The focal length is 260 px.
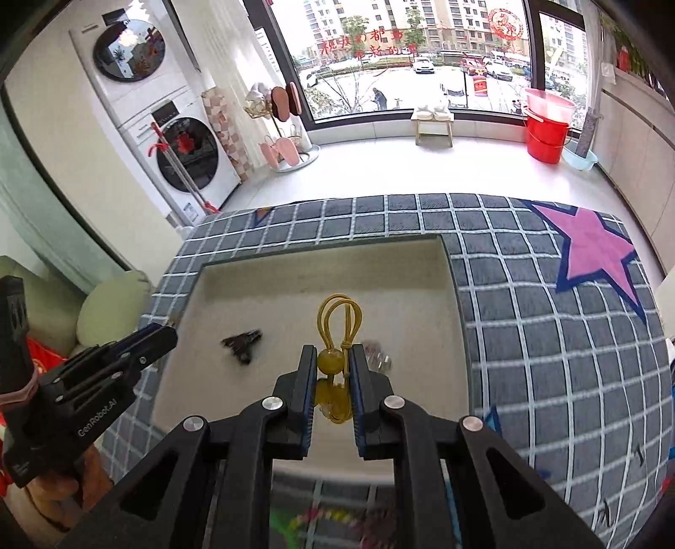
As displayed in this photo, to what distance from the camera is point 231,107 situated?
1.351m

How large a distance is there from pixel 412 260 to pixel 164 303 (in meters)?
0.353

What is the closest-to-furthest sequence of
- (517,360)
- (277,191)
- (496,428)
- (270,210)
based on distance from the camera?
(496,428) < (517,360) < (270,210) < (277,191)

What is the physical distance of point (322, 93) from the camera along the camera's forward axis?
4.949ft

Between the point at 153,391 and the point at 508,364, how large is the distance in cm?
38.8

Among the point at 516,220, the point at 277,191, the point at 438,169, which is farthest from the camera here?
the point at 277,191

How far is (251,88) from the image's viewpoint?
1.246 meters

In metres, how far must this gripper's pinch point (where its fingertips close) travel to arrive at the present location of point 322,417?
0.096

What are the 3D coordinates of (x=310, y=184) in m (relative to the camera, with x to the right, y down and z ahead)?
(-0.121, -0.622, 1.466)

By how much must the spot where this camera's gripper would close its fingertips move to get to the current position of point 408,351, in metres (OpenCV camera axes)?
(0.065, 0.017, 0.080)

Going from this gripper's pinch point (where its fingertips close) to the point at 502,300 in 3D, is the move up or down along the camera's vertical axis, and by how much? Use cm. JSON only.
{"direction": "up", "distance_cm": 2.5}

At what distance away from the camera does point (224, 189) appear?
5.196ft

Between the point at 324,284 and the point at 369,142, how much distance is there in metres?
1.733

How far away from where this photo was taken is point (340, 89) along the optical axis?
1455 millimetres

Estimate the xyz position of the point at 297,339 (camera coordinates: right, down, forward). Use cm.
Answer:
(-3.2, 4.9, 24.4)

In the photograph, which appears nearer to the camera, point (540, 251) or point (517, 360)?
point (517, 360)

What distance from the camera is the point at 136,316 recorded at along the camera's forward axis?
1.625 feet

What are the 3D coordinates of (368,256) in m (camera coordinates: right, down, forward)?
(0.038, -0.031, 0.255)

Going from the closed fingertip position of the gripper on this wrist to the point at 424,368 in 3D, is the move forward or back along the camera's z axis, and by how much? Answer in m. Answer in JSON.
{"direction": "forward", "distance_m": 0.067}

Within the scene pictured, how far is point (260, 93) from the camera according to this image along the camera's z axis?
4.076 feet

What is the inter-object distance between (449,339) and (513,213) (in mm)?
198

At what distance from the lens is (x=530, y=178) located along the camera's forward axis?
1036 millimetres

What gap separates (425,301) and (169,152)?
122.0 cm

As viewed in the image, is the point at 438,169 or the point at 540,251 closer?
the point at 540,251

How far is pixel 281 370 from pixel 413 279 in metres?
0.154

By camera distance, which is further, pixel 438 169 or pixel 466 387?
pixel 438 169

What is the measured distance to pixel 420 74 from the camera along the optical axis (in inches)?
47.63
